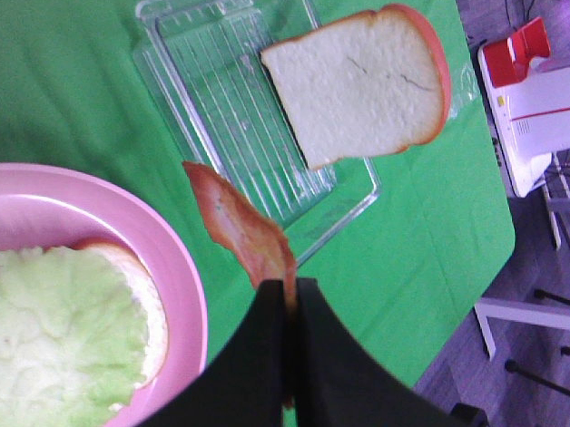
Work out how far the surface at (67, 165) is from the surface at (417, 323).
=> 15.0 inches
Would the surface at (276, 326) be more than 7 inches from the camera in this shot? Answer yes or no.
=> No
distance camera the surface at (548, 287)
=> 98.9 inches
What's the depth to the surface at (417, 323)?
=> 19.3 inches
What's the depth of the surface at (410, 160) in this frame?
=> 19.0 inches
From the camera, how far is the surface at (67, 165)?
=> 10.3 inches
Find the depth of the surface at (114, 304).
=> 9.8 inches
